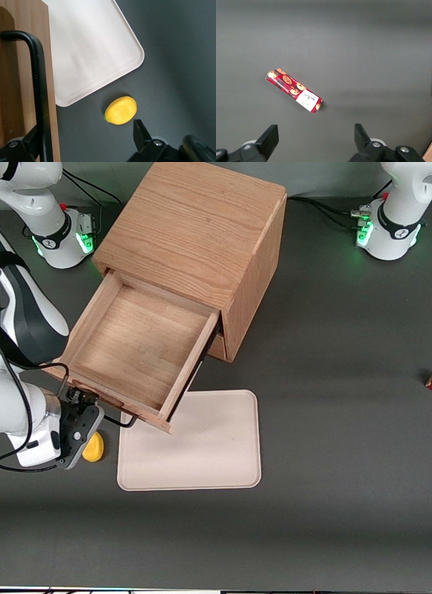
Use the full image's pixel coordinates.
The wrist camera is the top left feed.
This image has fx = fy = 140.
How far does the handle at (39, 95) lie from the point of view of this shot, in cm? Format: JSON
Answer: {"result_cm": 11.6}
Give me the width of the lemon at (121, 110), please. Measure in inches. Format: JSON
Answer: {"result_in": 3.2}
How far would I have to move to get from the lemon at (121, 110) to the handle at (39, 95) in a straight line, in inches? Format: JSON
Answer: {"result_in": 10.0}
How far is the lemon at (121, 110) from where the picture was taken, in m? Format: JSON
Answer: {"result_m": 0.339}
